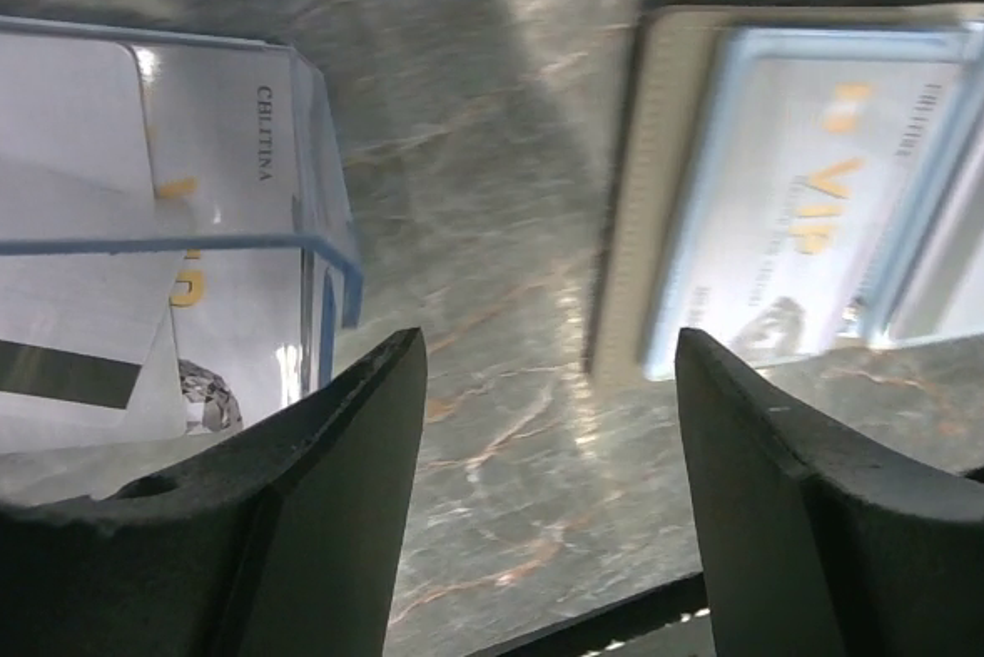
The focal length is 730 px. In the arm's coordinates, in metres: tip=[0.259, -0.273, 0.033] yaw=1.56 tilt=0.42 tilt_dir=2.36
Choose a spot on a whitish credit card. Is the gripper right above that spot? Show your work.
Whitish credit card: at (831, 104)
Where the gripper would land: (517, 278)
Gap right in the image: about 0.067 m
Gap up in the image: about 0.041 m
Image right, in the arm's axes = (cos(yaw), sin(yaw)) = (cos(1.56), sin(1.56)) = (0.011, 1.000)
Image up, in the arm's axes = (-sin(yaw), cos(yaw)) = (-1.000, 0.011)
Move = gap right * image right + gap up * image up = 0.067 * (0.011, 1.000) + 0.041 * (-1.000, 0.011) = (-0.040, 0.067) m
New position = tip + move = (0.259, -0.273) + (-0.040, 0.067) = (0.219, -0.206) m
Length of the move = sqrt((-0.040)^2 + 0.067^2) = 0.078 m
Lined up (within 0.02 m)? 0.078 >= 0.02, so no
